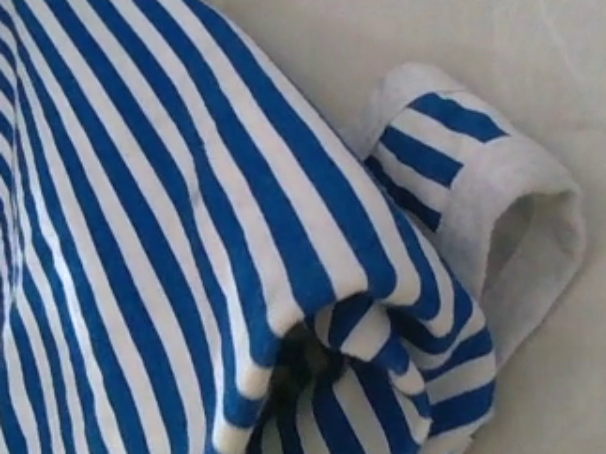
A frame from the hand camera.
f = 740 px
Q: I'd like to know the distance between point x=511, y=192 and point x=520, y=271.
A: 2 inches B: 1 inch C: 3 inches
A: B
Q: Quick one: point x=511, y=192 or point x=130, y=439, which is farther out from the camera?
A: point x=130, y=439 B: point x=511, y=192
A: A
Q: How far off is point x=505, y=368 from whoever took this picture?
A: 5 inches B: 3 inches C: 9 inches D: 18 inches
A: A
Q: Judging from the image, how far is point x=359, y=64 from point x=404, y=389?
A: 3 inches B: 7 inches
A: A
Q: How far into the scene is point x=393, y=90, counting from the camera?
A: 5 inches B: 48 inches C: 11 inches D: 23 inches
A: A
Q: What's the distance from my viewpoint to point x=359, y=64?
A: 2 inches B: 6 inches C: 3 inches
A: B
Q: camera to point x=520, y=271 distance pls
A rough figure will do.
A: 5 inches
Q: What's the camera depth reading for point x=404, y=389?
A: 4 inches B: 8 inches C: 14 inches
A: A
